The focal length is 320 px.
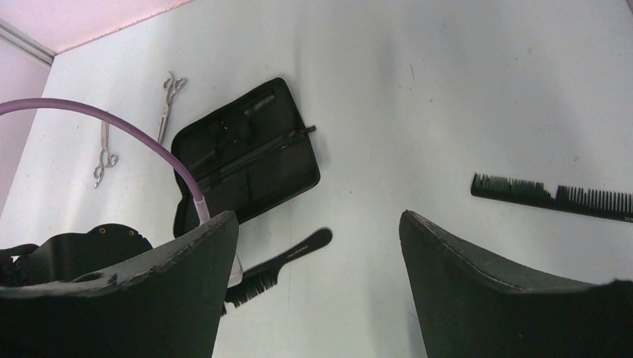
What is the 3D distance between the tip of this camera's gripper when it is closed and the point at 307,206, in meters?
0.28

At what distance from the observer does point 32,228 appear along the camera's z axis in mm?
618

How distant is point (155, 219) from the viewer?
514 mm

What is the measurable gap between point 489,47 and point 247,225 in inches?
15.74

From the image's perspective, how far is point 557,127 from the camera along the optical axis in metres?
0.35

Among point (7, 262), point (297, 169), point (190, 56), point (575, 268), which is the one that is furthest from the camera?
point (190, 56)

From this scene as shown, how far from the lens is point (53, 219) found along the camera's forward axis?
1.989ft

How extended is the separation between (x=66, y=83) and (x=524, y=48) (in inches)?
36.47

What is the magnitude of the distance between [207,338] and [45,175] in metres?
0.77

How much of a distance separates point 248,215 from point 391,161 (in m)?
0.19

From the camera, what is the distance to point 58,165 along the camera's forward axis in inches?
25.70

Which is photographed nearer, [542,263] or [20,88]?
[542,263]

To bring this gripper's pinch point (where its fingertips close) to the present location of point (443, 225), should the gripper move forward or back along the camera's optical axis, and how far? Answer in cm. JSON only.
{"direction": "forward", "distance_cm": 21.1}

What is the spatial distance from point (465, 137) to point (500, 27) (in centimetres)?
16.3

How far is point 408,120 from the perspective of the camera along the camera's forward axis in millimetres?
417

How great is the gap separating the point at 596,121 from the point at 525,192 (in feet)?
0.35

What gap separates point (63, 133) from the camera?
0.68 meters

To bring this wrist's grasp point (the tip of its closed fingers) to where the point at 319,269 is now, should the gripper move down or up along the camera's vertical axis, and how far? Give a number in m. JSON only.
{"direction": "down", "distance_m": 0.092}

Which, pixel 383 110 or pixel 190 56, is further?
pixel 190 56

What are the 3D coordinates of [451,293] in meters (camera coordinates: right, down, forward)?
(0.038, 0.032, 0.090)

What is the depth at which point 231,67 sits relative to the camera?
567 mm

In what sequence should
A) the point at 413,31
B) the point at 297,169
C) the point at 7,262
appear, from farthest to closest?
the point at 413,31, the point at 297,169, the point at 7,262

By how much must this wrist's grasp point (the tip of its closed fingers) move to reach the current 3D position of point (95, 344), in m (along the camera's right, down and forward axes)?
(-0.041, 0.013, -0.091)

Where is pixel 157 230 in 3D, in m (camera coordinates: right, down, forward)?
(-0.255, 0.080, 0.505)

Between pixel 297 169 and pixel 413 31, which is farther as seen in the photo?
pixel 413 31

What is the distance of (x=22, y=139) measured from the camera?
0.78 m

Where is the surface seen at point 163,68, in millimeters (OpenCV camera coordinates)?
(-310, -224, 636)
